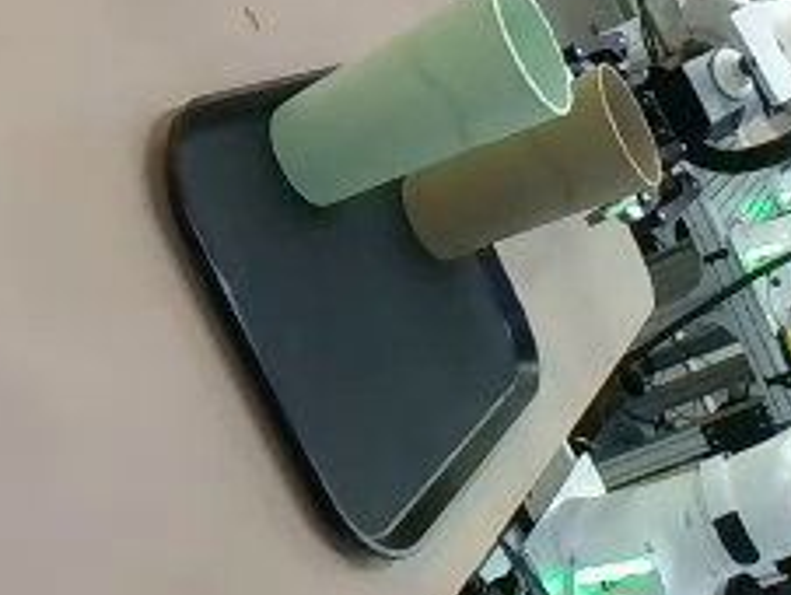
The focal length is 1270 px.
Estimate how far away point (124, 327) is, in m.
0.535
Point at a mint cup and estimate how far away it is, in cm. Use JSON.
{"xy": [477, 75], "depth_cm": 64.6}
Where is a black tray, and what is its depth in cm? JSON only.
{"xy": [386, 355], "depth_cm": 73.6}
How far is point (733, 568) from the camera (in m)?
1.180
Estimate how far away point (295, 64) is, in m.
0.778
